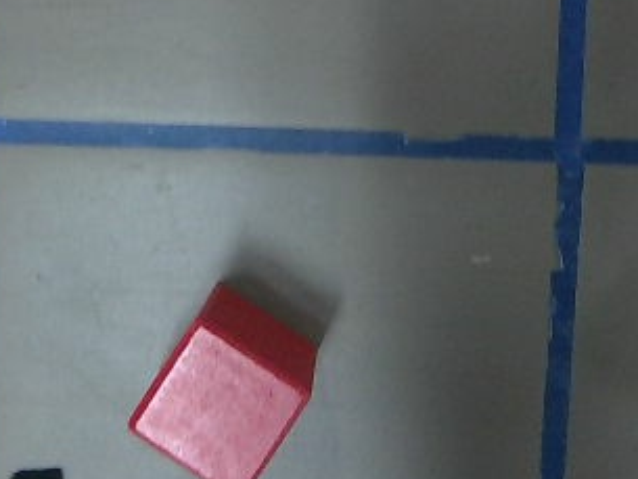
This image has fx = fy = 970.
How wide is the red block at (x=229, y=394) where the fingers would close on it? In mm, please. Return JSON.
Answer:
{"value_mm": 49}
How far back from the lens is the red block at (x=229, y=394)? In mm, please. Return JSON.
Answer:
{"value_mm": 338}
